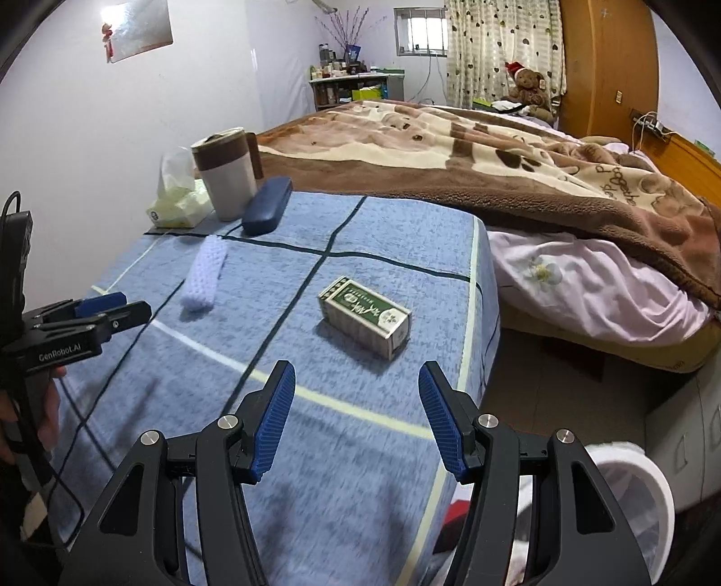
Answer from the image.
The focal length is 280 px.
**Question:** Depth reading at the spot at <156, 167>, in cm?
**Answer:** About 104.3 cm

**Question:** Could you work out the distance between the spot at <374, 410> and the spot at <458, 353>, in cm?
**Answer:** About 7.9 cm

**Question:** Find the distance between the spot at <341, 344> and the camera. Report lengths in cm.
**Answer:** About 22.1 cm

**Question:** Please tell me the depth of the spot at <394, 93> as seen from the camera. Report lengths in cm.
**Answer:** About 191.0 cm

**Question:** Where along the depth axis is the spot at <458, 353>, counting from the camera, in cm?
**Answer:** About 20.3 cm

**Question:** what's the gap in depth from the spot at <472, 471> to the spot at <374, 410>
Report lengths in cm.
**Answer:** About 11.7 cm

